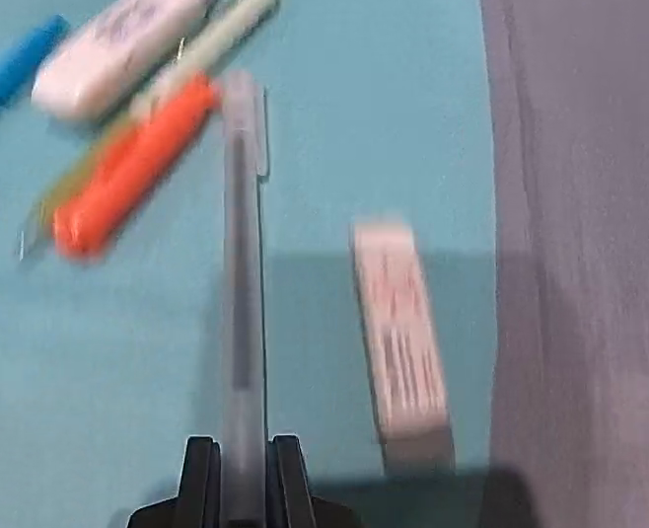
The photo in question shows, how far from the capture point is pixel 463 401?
0.140 m

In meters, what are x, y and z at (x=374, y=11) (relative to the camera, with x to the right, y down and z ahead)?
(0.020, -0.092, 0.209)

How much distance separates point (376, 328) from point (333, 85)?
3.49 inches

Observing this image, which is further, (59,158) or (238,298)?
(59,158)

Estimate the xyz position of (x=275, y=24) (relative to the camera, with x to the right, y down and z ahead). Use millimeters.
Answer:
(-15, -85, 203)

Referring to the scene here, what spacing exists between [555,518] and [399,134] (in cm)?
11.5

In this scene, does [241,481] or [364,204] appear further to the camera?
[364,204]

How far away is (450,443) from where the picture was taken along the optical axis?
134 millimetres

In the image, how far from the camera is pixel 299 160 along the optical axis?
0.173 m

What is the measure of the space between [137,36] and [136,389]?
110mm

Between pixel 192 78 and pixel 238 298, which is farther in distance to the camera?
pixel 192 78

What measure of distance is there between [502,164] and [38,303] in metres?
0.138

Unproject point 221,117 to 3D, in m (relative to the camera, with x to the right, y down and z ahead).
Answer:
(-0.031, -0.045, 0.181)

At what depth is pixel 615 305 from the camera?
0.154 m

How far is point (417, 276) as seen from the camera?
14.4 centimetres

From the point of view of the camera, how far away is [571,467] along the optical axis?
0.132 m

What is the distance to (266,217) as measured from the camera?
16.3cm

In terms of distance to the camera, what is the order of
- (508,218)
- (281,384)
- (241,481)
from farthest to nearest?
(508,218) > (281,384) > (241,481)

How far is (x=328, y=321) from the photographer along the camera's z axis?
14.9 centimetres

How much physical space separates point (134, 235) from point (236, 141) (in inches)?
1.59

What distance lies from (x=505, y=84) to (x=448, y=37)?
2.8 cm

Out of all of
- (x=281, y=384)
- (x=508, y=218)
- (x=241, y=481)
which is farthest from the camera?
(x=508, y=218)

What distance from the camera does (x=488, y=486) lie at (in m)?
0.130
